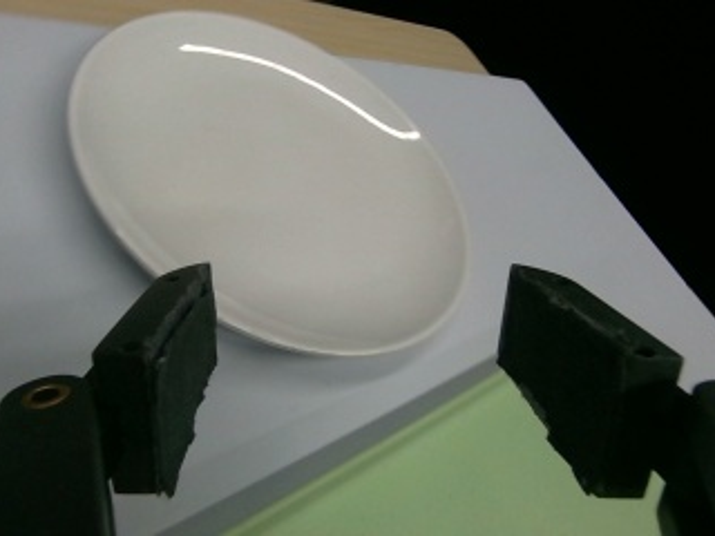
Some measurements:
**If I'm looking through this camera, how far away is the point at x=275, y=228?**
The point at x=275, y=228 sits about 22.6 centimeters away.

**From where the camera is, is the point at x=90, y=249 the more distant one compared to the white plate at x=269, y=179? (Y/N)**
N

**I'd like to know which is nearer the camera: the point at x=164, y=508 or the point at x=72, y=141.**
Should be the point at x=164, y=508.

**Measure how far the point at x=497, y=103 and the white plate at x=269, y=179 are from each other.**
My estimate is 29.3 centimeters.

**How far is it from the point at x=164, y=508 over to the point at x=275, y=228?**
It's about 12.6 centimeters.

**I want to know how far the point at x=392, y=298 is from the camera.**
About 23.5 centimeters from the camera.

